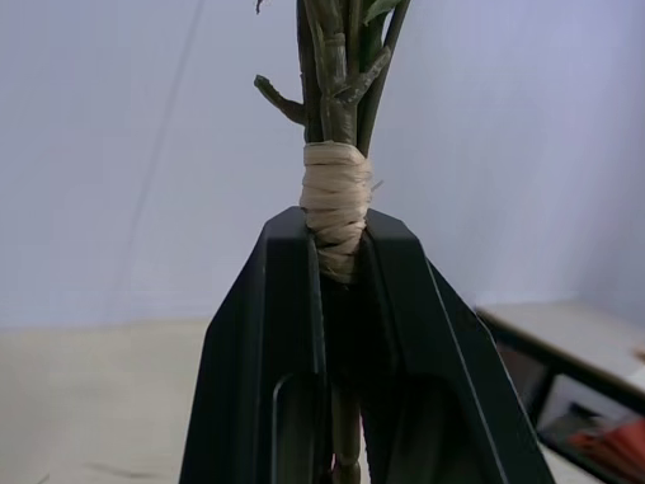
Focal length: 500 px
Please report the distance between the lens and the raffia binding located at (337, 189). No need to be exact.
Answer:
3 in
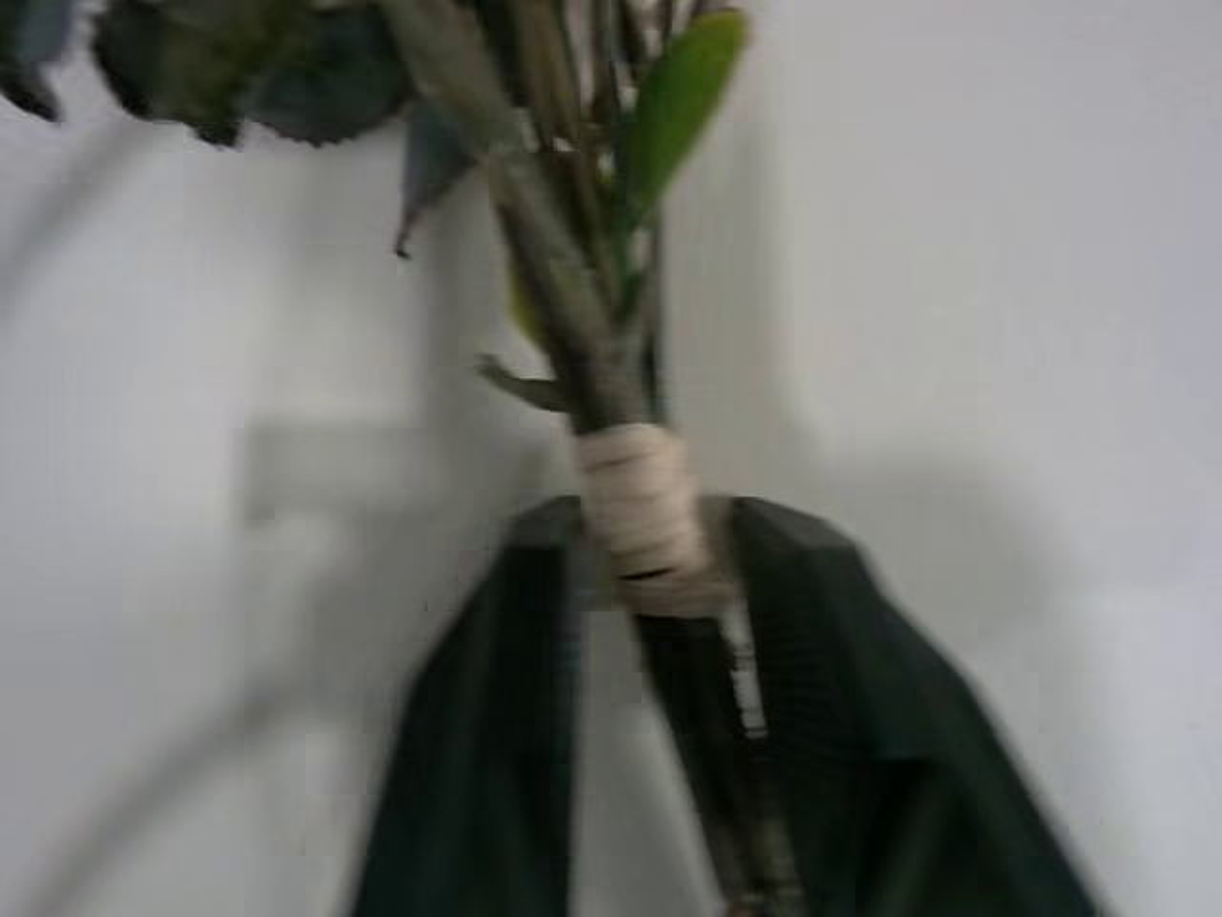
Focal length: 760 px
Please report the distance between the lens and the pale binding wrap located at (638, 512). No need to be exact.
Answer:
4 in
